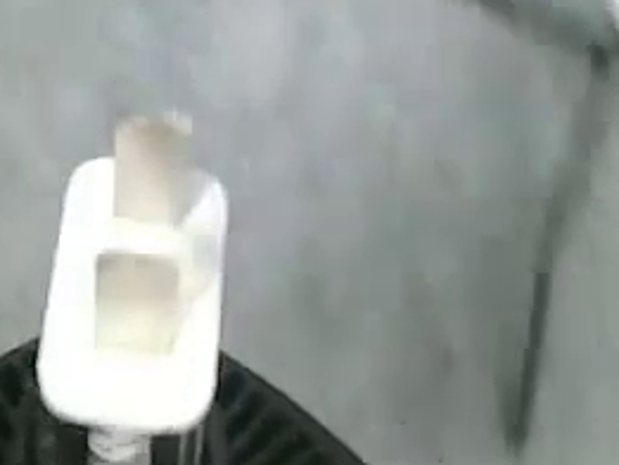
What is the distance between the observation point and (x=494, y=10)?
0.864ft

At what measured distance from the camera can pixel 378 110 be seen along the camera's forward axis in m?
0.27

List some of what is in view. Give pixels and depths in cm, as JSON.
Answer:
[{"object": "held plug", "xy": [131, 283], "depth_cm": 11.4}]

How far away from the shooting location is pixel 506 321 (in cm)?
31.0

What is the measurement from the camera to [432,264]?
0.29 m

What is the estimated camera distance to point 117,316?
0.374 feet

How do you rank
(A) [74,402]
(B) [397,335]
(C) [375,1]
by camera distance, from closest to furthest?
(A) [74,402], (C) [375,1], (B) [397,335]

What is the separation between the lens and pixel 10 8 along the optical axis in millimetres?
234

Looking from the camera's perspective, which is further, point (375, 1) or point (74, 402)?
point (375, 1)

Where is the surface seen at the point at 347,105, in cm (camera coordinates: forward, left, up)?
(26.3, -0.9, 3.1)

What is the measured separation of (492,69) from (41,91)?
0.360ft

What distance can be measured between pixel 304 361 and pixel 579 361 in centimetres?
8.3

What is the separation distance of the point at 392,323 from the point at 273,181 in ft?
0.19

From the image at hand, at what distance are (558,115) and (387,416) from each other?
95mm

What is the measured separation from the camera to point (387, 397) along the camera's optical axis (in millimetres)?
308

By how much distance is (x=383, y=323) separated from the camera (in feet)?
0.97

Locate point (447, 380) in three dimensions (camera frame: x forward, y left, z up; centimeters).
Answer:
(31.2, -3.8, -4.1)
